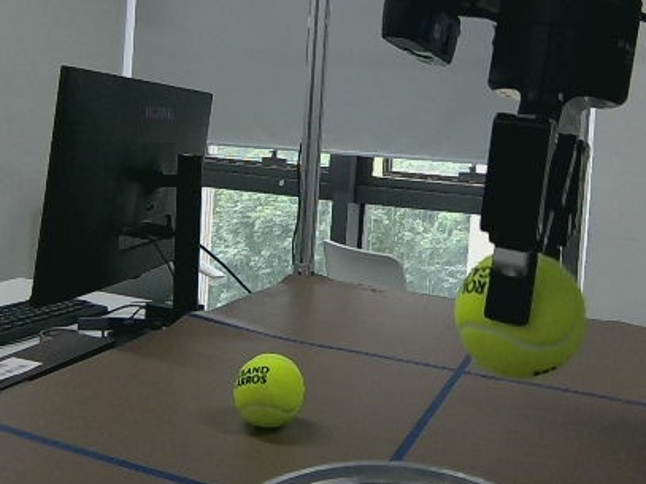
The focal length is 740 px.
Edge to edge, the ball seen at 270,380 spans 66 mm.
The ball seen at 270,380 is at a depth of 694 mm.
